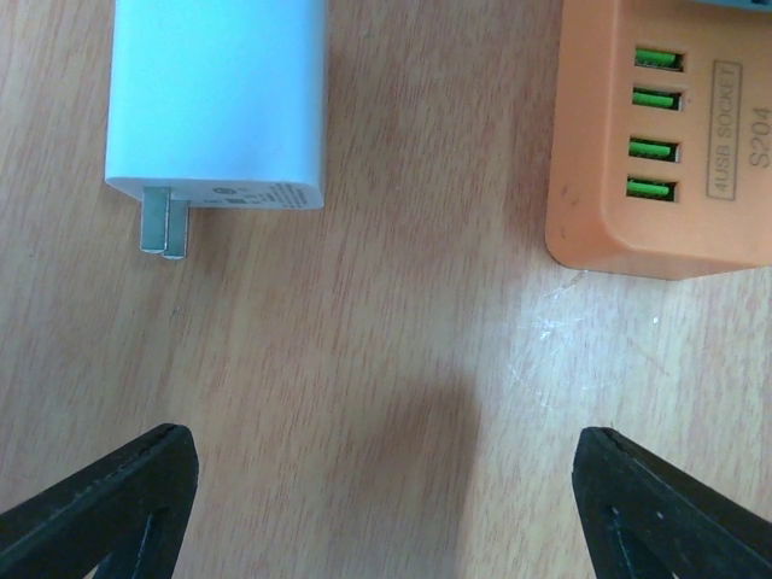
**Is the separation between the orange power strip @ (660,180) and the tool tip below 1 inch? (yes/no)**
No.

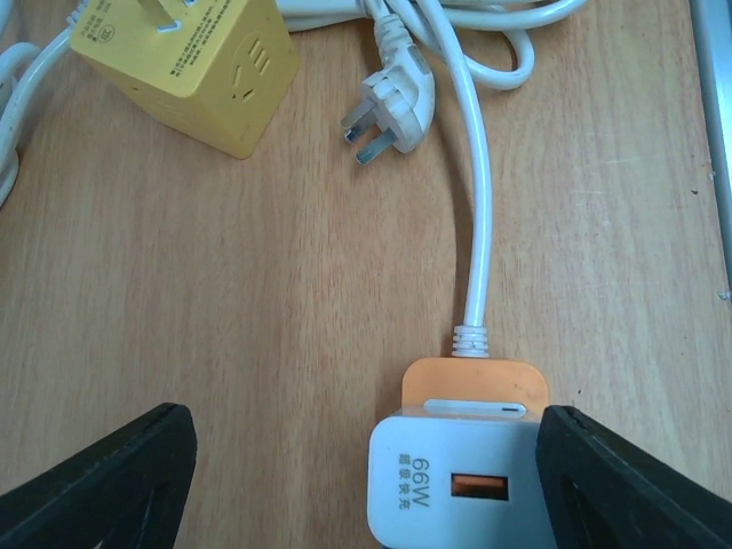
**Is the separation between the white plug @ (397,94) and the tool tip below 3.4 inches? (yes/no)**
No.

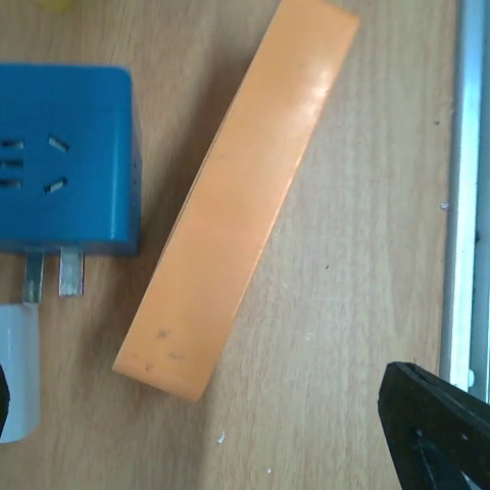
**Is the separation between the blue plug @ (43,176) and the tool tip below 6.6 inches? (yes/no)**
Yes.

